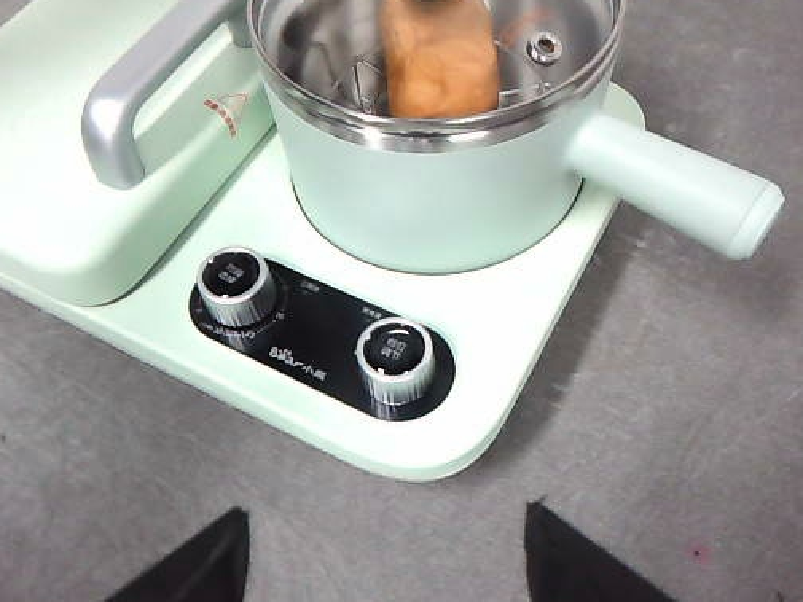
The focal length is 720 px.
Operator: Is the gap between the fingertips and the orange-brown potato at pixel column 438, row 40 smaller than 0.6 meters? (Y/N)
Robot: Y
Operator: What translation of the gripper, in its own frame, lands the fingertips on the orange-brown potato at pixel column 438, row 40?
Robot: right: 0.023 meters, up: 0.087 meters and forward: 0.225 meters
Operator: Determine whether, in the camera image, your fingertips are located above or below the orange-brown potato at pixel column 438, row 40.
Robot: below
